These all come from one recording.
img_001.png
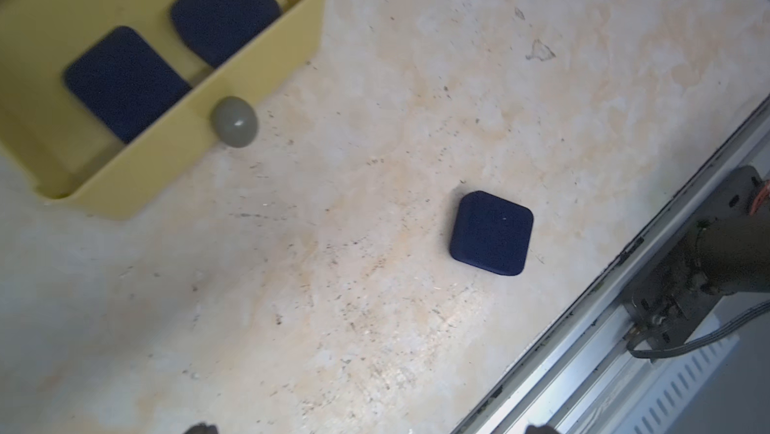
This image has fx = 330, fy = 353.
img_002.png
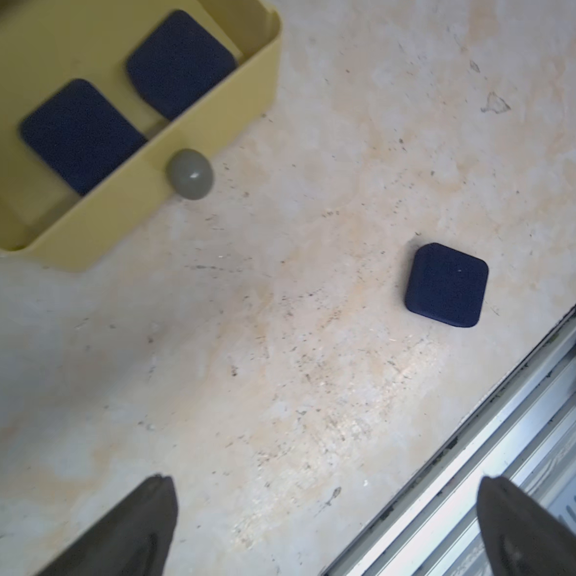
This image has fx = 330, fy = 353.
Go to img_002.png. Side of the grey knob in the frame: left.
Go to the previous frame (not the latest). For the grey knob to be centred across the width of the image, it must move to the right.
